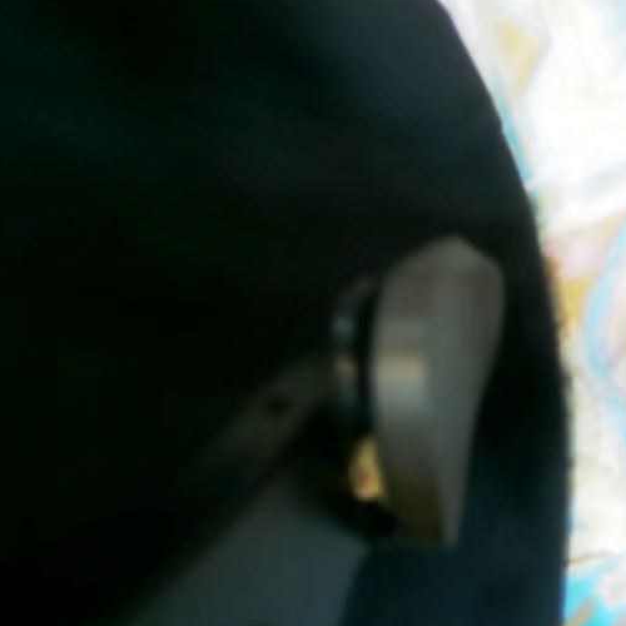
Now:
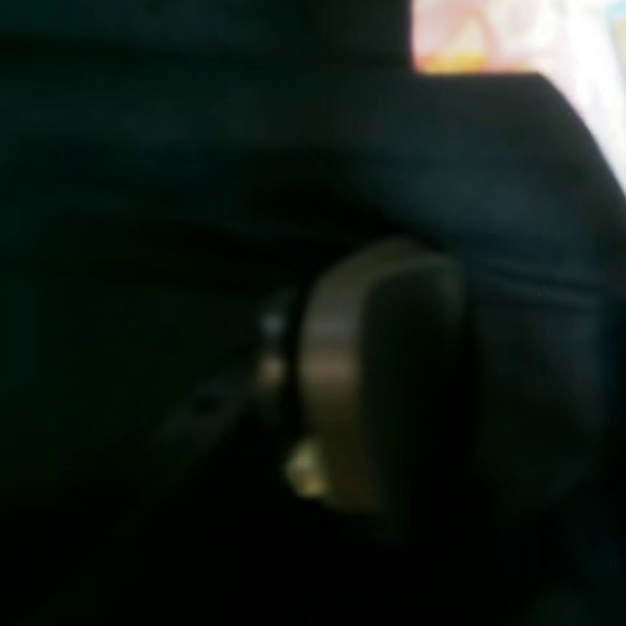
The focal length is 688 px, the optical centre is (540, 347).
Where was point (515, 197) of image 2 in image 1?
[398, 54]
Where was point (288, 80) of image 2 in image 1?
out of view
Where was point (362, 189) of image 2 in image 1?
[290, 47]
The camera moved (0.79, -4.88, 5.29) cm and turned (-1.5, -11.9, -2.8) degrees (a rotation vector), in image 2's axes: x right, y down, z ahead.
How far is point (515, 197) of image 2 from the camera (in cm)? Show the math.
In image 1: (398, 54)
Lens distortion: small
Without the rotation = (398, 54) rotated by (1.5, 11.9, 2.8) degrees = (557, 35)
Parallax in y = 35 - 197 = -162 px
Pixels from centre = 35 - 347 = -312 px
Depth = (focal length · move down - pixels from centre · move ahead) / parallax = (688 · (-4.88) - (-312) · 5.29) / (-162) = (-3357.44 - (-1650.48)) / (-162) = -1706.96 / (-162) = 10.5 cm
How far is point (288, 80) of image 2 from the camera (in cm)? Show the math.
In image 1: out of view, so can't triangulate
Depth ≈ 10.6 cm
